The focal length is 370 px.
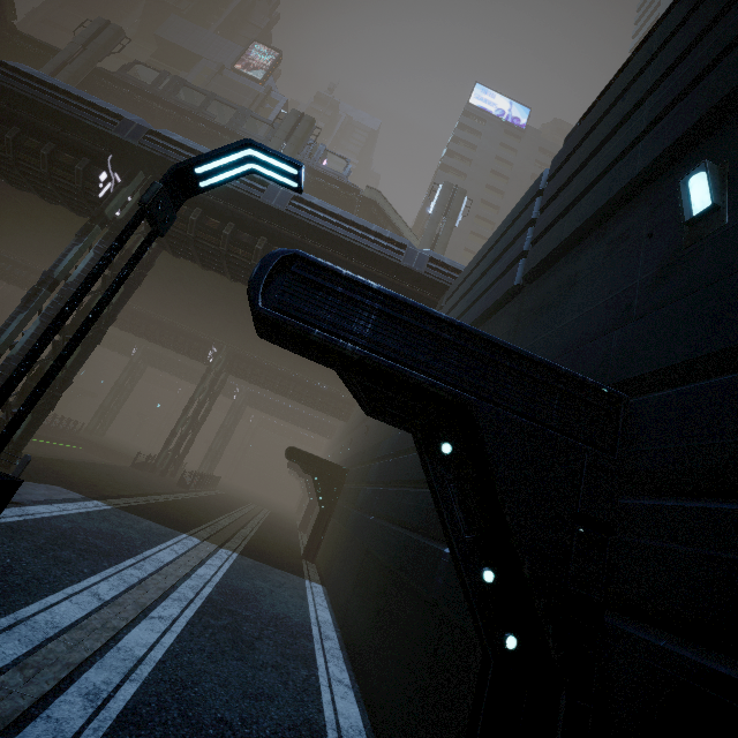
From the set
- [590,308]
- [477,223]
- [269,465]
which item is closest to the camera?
[590,308]

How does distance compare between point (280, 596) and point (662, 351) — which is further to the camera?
point (280, 596)

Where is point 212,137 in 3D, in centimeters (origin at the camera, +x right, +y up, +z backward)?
(-1311, 1940, -3097)

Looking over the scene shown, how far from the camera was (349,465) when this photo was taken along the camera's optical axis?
20922 mm

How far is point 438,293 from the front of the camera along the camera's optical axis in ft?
49.5

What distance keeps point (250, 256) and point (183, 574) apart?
11.0 metres

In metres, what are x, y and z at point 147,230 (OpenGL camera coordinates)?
(-9.26, 5.80, -15.39)

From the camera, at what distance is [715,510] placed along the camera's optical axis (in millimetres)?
2434

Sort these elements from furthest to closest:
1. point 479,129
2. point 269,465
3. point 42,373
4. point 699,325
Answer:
1. point 269,465
2. point 479,129
3. point 42,373
4. point 699,325

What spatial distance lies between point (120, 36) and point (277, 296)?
41621 mm

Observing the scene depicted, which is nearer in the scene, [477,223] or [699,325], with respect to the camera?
[699,325]

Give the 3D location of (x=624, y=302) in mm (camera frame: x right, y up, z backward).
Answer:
(3099, 804, -4477)

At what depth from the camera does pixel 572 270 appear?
6020mm

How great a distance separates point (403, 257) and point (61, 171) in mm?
13386

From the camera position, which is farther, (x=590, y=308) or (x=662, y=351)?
(x=590, y=308)

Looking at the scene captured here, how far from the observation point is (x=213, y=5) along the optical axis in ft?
219

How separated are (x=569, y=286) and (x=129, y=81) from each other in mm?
40638

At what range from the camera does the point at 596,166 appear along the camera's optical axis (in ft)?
20.4

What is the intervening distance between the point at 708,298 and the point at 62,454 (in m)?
38.3

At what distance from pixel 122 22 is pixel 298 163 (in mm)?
92419

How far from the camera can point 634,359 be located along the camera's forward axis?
365cm

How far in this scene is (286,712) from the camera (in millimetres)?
5738

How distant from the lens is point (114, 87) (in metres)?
30.3
